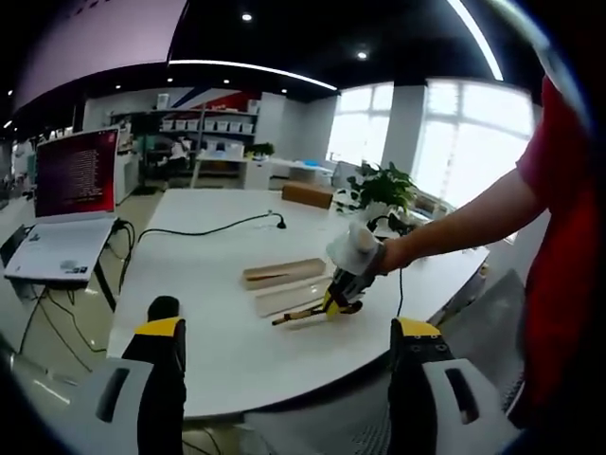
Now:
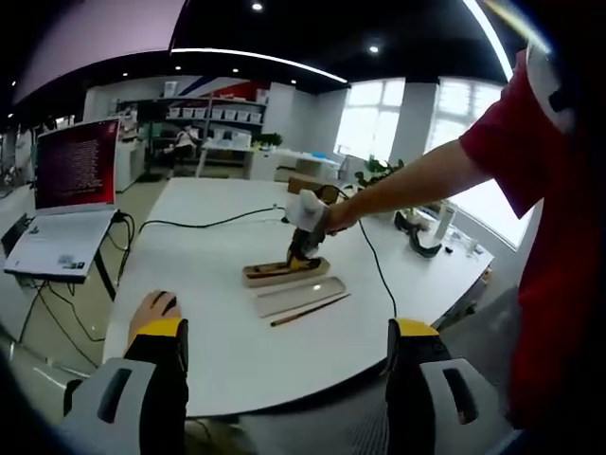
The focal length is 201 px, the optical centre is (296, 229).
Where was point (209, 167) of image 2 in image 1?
[203, 178]
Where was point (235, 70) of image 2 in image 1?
[226, 81]
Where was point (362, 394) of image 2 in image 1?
[365, 388]
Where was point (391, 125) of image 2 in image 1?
[382, 129]
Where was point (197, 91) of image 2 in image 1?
[189, 103]
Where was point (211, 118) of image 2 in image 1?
[204, 129]
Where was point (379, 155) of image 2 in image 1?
[370, 160]
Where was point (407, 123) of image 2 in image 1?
[397, 127]
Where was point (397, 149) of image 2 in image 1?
[388, 152]
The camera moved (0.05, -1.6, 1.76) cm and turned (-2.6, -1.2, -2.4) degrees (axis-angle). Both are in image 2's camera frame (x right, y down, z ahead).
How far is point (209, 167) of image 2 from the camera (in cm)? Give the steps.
Same point in image 1: (203, 178)
Lens distortion: too large to triangulate
Depth: about 423.3 cm
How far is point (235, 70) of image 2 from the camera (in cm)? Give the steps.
Same point in image 1: (226, 81)
Lens distortion: too large to triangulate
Depth: about 420.3 cm
